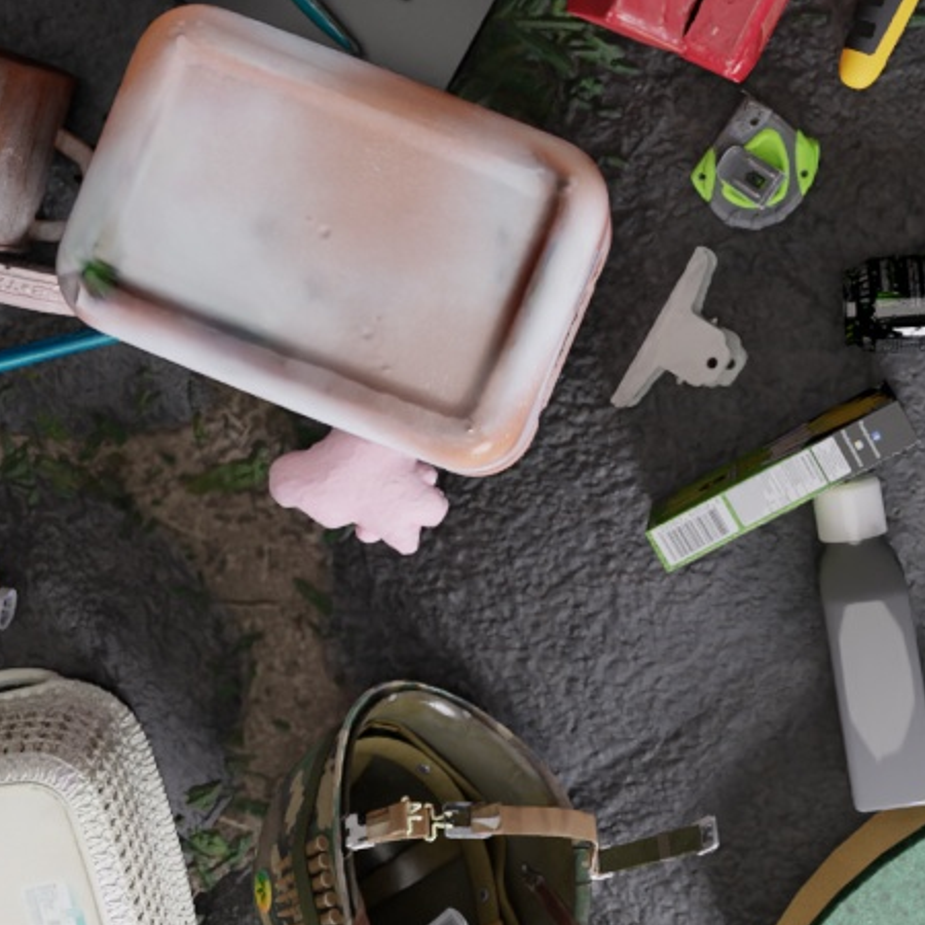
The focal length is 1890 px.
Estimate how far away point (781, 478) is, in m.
1.014
